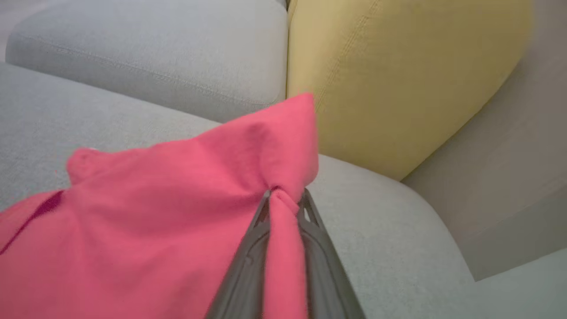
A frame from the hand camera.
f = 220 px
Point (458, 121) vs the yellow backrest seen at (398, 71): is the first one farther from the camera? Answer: yes
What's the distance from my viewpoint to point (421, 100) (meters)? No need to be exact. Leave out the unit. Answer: 0.36
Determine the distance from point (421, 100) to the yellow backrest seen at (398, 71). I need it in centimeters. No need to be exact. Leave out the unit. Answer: 7
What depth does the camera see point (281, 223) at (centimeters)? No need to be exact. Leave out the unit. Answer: 8
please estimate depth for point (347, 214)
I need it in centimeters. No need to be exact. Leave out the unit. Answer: 28
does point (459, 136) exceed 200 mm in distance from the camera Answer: yes
